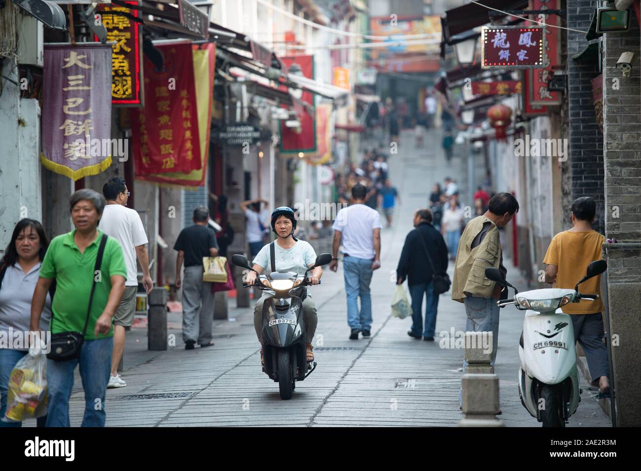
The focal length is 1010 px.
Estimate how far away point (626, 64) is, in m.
8.61
